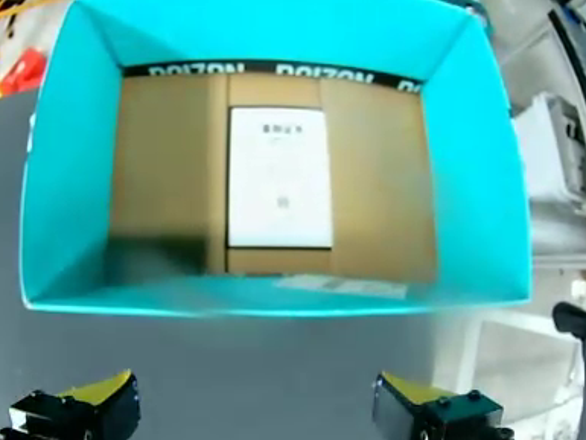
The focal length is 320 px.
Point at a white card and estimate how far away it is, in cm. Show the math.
Pixel: (277, 178)
Opposite edges: (228, 176), (328, 178)
Size in the image = sqrt((328 - 228)**2 + (178 - 176)**2) = 100 px
Real size ~ 11.1 cm
Distance from the camera = focal length * real size / size in the image = 320 * 11.1 / 100 = 35.5 cm
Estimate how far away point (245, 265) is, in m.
0.346
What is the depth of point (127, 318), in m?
0.347
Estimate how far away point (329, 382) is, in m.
0.350
